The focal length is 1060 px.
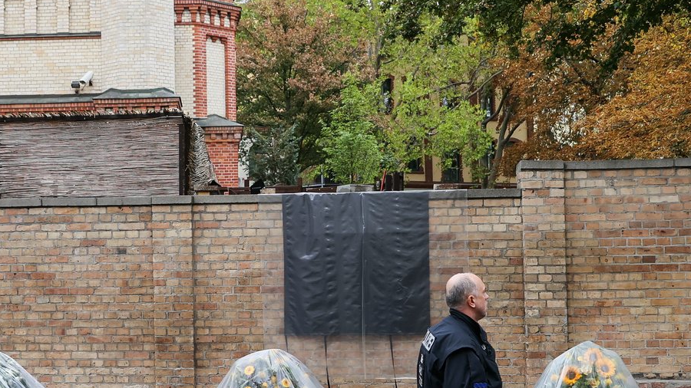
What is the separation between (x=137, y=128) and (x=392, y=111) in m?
29.4

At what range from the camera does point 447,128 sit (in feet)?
121

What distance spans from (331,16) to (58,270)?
29584mm

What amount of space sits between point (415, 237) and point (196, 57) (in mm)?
20140

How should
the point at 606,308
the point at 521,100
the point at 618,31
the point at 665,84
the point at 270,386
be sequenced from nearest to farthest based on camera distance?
the point at 270,386, the point at 606,308, the point at 618,31, the point at 665,84, the point at 521,100

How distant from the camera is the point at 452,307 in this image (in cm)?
634

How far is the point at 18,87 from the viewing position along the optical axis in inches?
967

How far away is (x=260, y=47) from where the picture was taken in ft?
127

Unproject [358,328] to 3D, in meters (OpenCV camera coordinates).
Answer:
(0.12, 1.41, 11.15)

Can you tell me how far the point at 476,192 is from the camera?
11167mm

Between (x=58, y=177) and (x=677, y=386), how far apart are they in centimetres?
709

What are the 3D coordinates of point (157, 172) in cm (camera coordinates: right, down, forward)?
(-221, -26, 1232)

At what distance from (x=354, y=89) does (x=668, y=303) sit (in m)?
25.0

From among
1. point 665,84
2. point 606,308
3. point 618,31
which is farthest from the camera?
point 665,84

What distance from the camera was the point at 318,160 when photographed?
3987 cm

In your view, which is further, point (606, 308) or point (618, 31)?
point (618, 31)

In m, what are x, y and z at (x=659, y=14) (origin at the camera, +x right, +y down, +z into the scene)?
(3.73, -2.16, 13.27)

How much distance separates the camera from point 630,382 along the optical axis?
324 inches

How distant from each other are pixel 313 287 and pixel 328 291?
6.5 inches

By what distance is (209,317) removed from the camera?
11176mm

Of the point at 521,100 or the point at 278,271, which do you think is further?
the point at 521,100

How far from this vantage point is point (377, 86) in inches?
1498

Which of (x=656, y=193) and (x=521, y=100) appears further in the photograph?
(x=521, y=100)
